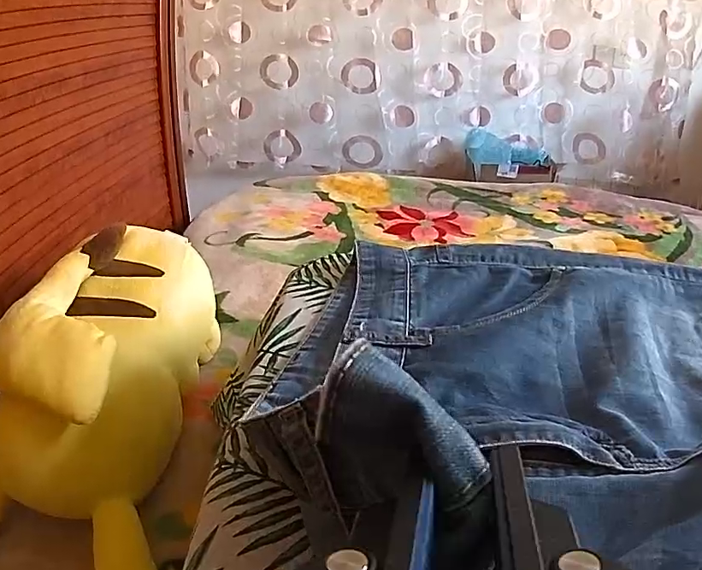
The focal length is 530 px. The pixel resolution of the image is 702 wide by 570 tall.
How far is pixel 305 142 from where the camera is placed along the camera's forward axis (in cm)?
207.1

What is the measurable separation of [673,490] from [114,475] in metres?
0.45

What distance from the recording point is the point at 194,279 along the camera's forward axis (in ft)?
2.10

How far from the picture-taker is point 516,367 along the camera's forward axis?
12.02 inches

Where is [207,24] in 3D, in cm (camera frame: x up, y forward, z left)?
(102.5, 187.8, 61.1)

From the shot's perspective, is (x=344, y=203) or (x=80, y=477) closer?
(x=80, y=477)

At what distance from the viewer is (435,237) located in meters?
1.14

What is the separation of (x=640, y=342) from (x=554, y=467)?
0.15m

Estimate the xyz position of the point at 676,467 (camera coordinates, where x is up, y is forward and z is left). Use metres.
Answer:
(-0.085, 0.202, -0.149)

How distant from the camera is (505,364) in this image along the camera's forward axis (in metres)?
0.31

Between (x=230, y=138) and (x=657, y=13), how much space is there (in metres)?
1.78

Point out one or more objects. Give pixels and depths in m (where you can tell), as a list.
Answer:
- yellow plush toy (83, 377): 0.409 m
- jeans (648, 359): 0.303 m
- wooden wardrobe (7, 60)
- bed (273, 495): 0.243 m

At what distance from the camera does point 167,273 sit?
598mm

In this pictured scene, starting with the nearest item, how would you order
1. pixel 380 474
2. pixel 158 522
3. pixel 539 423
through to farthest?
pixel 380 474, pixel 539 423, pixel 158 522

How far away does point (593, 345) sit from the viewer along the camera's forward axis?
0.32 m

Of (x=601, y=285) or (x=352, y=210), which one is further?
(x=352, y=210)

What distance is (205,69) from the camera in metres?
1.96

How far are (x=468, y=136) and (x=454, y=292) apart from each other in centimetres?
177.4
